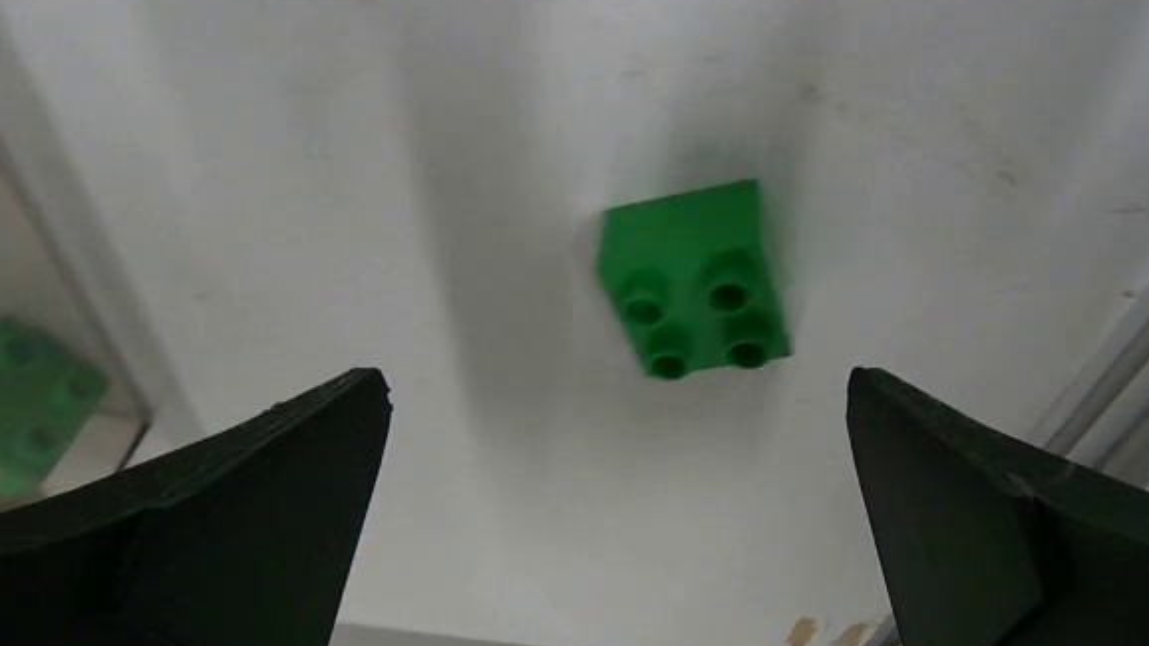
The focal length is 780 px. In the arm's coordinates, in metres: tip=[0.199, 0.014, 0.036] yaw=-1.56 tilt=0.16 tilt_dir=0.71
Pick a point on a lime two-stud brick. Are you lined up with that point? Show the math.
Lime two-stud brick: pixel (682, 261)
Going straight down, the gripper lands at: (628, 285)
Error right in the picture ≈ 0.012 m
Error up in the picture ≈ 0.023 m
Picture right, in the arm's axes = (cos(yaw), sin(yaw)) = (cos(-1.56), sin(-1.56)) = (0.011, -1.000)
Picture up, in the arm's axes = (-sin(yaw), cos(yaw)) = (1.000, 0.011)
Move = error right × picture right + error up × picture up = 0.012 × (0.011, -1.000) + 0.023 × (1.000, 0.011) = (0.023, -0.012) m
New position = tip + move = (0.199, 0.014) + (0.023, -0.012) = (0.222, 0.002) m
Distance to move = √(0.023² + (-0.012)²) = 0.026 m
Lined up (within 0.02 m)? 0.026 ≥ 0.02, so no
